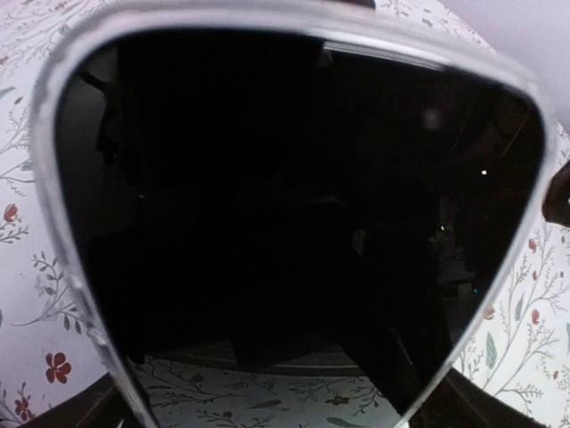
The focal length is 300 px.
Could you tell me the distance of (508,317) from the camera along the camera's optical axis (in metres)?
0.156

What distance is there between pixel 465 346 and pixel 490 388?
0.038 meters

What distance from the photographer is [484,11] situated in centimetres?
31.3

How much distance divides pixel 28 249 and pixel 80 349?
2.48 inches

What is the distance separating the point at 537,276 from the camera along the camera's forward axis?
0.173 meters

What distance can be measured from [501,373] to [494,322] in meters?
0.035

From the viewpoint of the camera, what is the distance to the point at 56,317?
116 millimetres

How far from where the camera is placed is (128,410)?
0.069 meters

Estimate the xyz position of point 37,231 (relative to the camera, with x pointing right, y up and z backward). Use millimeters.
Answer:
(-135, -12, -130)

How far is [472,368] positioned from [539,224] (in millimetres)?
144

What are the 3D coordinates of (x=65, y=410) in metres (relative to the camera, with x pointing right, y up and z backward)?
(-0.051, -0.048, -0.048)

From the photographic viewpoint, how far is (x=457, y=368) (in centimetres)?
13.9

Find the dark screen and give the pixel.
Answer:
[285,205]

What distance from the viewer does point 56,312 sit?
0.117 metres

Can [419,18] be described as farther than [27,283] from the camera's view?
Yes

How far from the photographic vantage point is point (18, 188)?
136mm

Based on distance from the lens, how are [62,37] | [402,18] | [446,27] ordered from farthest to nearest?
[446,27]
[402,18]
[62,37]

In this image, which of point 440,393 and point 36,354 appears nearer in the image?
point 440,393
